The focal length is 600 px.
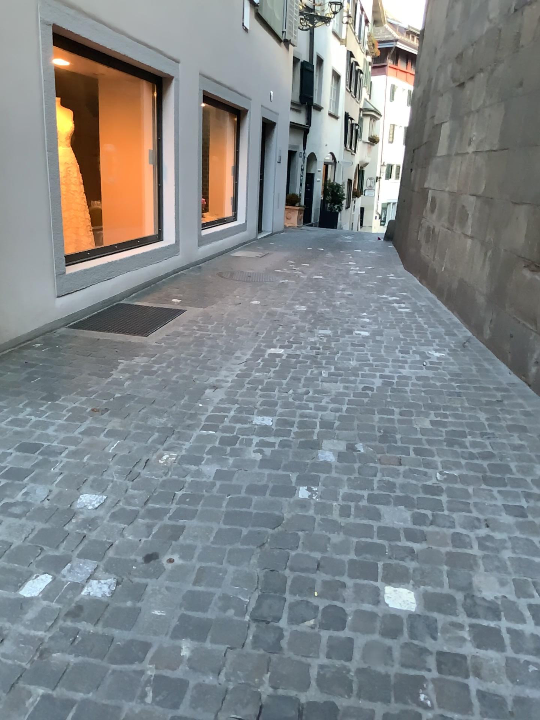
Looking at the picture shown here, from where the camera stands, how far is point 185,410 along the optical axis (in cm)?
312

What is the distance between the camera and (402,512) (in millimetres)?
2217

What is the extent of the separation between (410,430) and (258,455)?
78 centimetres

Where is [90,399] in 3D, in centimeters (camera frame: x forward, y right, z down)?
(318, -95, 25)

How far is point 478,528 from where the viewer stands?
2107 mm

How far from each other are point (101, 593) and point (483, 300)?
141 inches

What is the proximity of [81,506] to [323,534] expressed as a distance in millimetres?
899

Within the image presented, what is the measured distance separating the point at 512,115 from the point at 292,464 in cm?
321

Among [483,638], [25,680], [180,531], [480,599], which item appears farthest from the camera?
[180,531]

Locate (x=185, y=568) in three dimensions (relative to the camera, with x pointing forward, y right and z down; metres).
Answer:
(1.91, -0.27, 0.69)

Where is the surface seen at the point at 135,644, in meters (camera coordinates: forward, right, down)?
(1.61, -0.36, 0.79)

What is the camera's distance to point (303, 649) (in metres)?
1.59

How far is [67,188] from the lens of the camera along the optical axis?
4.33 meters

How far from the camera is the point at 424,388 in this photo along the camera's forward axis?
11.3ft

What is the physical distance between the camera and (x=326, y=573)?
73.9 inches

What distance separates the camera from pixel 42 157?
12.7 feet

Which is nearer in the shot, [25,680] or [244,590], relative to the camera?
[25,680]

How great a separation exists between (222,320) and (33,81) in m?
2.15

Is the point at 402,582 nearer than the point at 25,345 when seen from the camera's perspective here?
Yes

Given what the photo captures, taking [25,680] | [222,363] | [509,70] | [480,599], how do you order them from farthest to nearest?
[509,70]
[222,363]
[480,599]
[25,680]

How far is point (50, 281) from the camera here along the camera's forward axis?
415cm

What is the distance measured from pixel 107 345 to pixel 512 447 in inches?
104

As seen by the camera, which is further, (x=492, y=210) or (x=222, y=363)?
(x=492, y=210)
